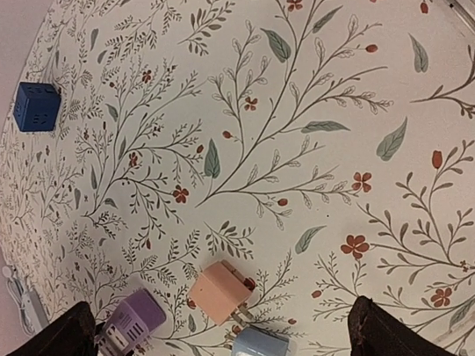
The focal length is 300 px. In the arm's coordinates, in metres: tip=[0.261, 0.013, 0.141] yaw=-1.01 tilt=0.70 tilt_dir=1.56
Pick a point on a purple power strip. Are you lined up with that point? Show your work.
Purple power strip: pixel (138, 315)
Where the gripper would land if lowered vertically: (328, 225)
Offset right in the picture ≈ -0.189 m
Offset up in the picture ≈ -0.124 m
Picture right, in the arm's axes = (cos(yaw), sin(yaw)) = (cos(-1.01), sin(-1.01)) = (0.532, -0.847)
Picture up, in the arm's axes = (-sin(yaw), cos(yaw)) = (0.847, 0.532)
Move = offset right · picture right + offset up · picture up = -0.189 · (0.532, -0.847) + (-0.124) · (0.847, 0.532) = (-0.206, 0.094) m
New position = tip + move = (0.261, 0.013) + (-0.206, 0.094) = (0.055, 0.107) m
Length of the move = √((-0.206)² + 0.094²) = 0.226 m
Lined up (within 0.02 m)? 0.226 ≥ 0.02, so no
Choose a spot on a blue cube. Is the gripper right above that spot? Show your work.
Blue cube: pixel (38, 99)
Where the gripper would land if lowered vertically: (328, 225)
Offset right in the picture ≈ -0.387 m
Offset up in the picture ≈ 0.136 m
Picture right, in the arm's axes = (cos(yaw), sin(yaw)) = (cos(-1.01), sin(-1.01)) = (0.532, -0.847)
Picture up, in the arm's axes = (-sin(yaw), cos(yaw)) = (0.847, 0.532)
Move = offset right · picture right + offset up · picture up = -0.387 · (0.532, -0.847) + 0.136 · (0.847, 0.532) = (-0.091, 0.400) m
New position = tip + move = (0.261, 0.013) + (-0.091, 0.400) = (0.170, 0.413) m
Length of the move = √((-0.091)² + 0.400²) = 0.410 m
Lined up (within 0.02 m)? 0.410 ≥ 0.02, so no
